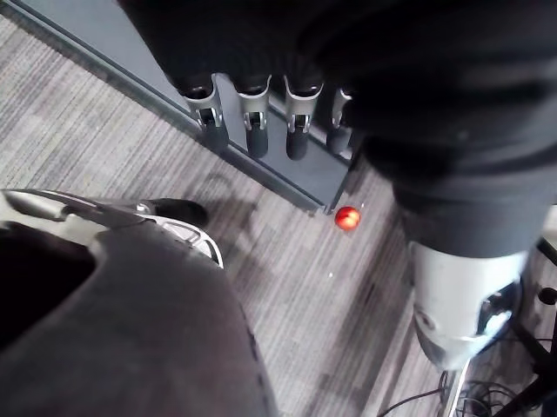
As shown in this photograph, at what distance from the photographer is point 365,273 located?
0.698 m

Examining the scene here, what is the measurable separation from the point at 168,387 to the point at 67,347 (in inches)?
1.22

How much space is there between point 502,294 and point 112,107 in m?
0.653

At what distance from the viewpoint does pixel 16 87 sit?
47.9 cm

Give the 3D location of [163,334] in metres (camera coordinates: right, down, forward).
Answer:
(-0.046, 0.044, 0.099)

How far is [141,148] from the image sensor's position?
542 millimetres

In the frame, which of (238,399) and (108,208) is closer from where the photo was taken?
(238,399)

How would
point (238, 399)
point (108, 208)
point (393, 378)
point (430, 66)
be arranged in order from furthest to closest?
point (393, 378), point (108, 208), point (238, 399), point (430, 66)

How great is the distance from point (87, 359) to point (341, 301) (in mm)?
657

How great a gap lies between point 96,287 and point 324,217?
0.585 meters

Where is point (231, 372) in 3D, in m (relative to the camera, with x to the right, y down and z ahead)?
(-0.022, 0.064, 0.110)

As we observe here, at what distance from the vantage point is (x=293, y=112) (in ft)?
0.500

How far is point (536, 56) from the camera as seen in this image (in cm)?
4.1

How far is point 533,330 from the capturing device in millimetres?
912

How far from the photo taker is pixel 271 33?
0.210 feet

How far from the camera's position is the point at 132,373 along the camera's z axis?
79mm

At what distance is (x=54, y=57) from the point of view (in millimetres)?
498

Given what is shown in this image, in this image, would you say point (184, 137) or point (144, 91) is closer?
point (144, 91)

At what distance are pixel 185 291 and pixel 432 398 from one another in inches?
36.23

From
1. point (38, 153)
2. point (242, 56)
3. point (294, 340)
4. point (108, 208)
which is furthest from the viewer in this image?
point (294, 340)

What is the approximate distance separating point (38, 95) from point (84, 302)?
61.5cm

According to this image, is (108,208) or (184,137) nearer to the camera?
(108,208)

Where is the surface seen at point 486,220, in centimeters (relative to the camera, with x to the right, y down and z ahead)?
(4.9, 0.1, 6.5)
